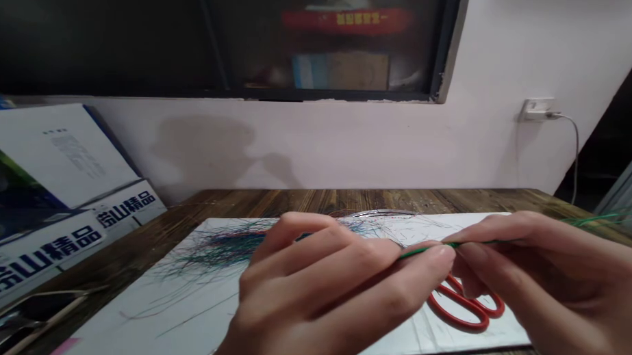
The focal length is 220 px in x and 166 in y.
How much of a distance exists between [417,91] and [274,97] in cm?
43.9

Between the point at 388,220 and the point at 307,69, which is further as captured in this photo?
the point at 307,69

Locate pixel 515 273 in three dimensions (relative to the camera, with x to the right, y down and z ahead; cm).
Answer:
(8.4, 5.5, 7.5)

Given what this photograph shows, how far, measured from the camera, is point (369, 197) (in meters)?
0.678

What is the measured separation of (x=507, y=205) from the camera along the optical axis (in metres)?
0.554

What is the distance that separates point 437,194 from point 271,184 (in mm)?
571

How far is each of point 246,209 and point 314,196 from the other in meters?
0.199

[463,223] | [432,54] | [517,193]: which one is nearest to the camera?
[463,223]

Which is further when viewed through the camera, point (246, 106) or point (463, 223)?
point (246, 106)

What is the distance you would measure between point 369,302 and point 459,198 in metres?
0.714

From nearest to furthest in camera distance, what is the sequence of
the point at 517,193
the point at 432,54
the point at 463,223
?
the point at 463,223 < the point at 432,54 < the point at 517,193

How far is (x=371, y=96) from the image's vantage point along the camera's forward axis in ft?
2.101

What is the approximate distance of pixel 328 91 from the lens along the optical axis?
0.673m

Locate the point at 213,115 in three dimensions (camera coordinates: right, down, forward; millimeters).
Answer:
(-290, -241, 720)

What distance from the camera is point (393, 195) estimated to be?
67.8cm

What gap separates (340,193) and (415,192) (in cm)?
25.9

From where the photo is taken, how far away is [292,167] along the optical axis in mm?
755

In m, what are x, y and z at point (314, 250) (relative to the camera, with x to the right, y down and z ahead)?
(0.000, 0.038, 0.086)

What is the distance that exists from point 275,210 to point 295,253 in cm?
57.0

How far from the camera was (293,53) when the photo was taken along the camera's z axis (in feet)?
2.113

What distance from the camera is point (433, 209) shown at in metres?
0.569

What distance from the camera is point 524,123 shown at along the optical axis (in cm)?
56.1
